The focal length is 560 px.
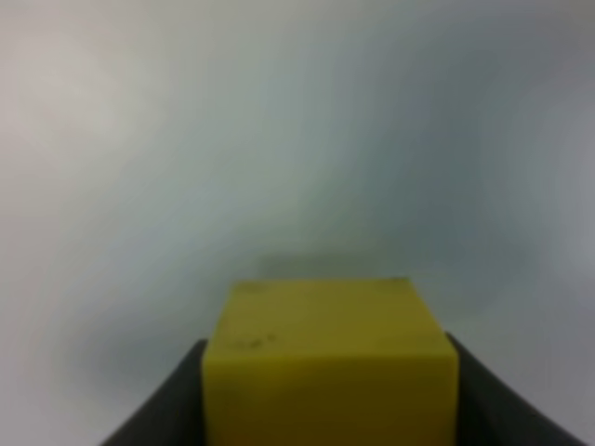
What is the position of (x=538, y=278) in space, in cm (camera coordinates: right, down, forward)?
(6.7, 1.5, 16.1)

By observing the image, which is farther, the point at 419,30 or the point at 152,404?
the point at 419,30

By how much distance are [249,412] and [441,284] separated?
0.076 meters

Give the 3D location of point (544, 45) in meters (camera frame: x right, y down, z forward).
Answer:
(0.061, -0.045, 0.144)

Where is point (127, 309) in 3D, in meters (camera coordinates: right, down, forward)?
(-0.045, 0.023, 0.149)

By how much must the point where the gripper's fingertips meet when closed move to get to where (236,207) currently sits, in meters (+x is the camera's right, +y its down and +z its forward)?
(-0.019, -0.034, 0.024)

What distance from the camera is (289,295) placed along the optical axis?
0.128m

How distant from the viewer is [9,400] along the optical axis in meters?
0.149

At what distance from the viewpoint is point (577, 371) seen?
0.171m

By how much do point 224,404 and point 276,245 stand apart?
0.054 m

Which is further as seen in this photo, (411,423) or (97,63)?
(97,63)

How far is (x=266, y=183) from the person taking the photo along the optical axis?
0.144 metres

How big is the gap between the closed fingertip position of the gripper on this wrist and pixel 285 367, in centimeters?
2.0

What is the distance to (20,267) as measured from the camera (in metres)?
0.142

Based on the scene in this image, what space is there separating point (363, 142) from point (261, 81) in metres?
0.030

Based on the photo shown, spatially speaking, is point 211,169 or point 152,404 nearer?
point 152,404

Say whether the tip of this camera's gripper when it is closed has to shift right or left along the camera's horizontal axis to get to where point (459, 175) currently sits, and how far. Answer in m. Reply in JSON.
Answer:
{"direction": "right", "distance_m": 0.040}

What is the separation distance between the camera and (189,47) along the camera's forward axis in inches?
5.25

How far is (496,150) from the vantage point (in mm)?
150

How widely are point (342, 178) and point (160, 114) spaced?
0.157 feet

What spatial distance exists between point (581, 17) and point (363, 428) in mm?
114

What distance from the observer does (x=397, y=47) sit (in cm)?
14.0

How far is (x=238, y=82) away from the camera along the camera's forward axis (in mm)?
137

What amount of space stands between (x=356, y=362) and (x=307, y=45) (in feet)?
0.251
